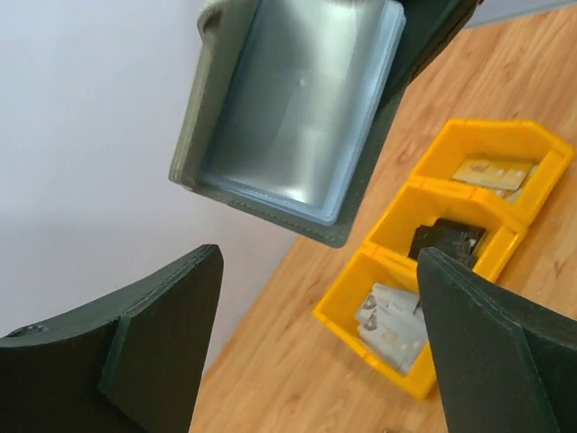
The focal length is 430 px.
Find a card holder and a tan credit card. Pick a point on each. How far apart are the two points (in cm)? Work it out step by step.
Card holder: pixel (280, 143), depth ~ 17.8 cm
Tan credit card: pixel (495, 174), depth ~ 61.5 cm
Difference across the image ~ 27.4 cm
Depth difference = 61.5 - 17.8 = 43.7 cm
Distance = sqrt(difference across the image**2 + depth difference**2) = sqrt(27.4**2 + 43.7**2) = 51.6 cm
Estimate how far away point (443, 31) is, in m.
0.182
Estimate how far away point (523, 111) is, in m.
0.677
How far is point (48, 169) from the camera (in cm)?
63.7
